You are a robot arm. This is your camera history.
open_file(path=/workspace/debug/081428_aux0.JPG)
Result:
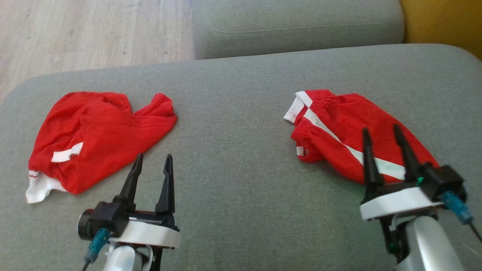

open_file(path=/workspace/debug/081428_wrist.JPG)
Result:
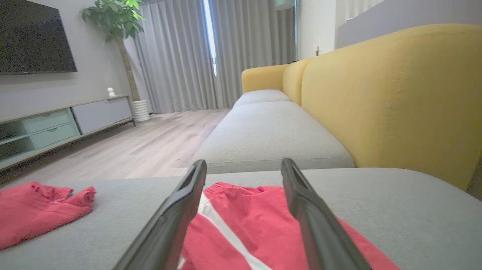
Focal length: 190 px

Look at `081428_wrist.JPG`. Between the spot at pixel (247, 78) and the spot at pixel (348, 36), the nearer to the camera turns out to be the spot at pixel (348, 36).
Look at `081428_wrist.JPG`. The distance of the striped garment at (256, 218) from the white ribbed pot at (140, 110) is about 335 centimeters.
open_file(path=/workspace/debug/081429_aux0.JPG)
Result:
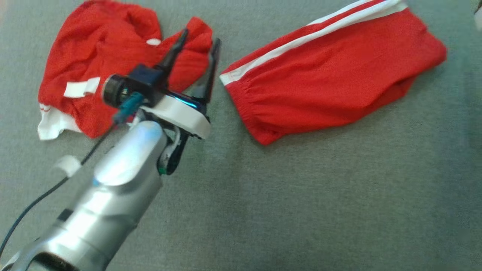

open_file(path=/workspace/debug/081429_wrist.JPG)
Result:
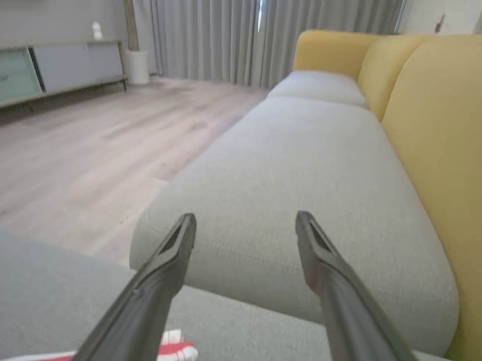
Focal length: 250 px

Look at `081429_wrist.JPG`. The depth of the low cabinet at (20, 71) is 172 centimeters.
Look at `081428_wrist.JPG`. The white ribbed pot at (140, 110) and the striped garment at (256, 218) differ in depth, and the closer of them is the striped garment.
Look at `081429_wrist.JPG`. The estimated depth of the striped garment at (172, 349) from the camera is 20 centimeters.
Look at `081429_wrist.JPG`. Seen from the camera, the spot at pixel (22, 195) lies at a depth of 103 centimeters.
